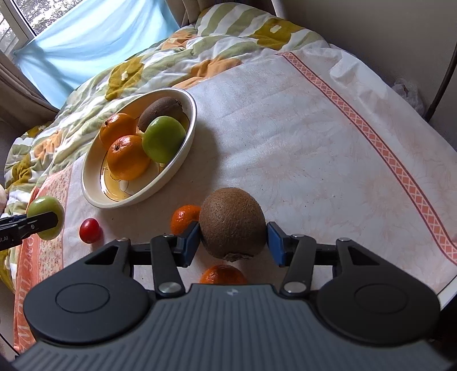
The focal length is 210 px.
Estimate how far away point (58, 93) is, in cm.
113.8
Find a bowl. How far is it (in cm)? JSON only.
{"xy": [91, 188], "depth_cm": 25.0}
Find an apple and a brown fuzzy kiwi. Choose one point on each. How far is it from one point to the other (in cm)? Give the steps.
Apple: at (164, 137), depth ≈ 21.5 cm
Brown fuzzy kiwi: at (232, 219), depth ≈ 12.6 cm
Difference in the image plane ≈ 9.8 cm
Depth difference = 21.5 - 12.6 = 8.9 cm
Total distance = √(difference in the image plane² + depth difference²) = √(9.8² + 8.9²) = 13.2 cm
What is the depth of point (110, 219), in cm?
24.4
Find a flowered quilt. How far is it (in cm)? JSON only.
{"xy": [200, 41], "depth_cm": 72.2}
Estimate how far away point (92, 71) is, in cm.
115.3
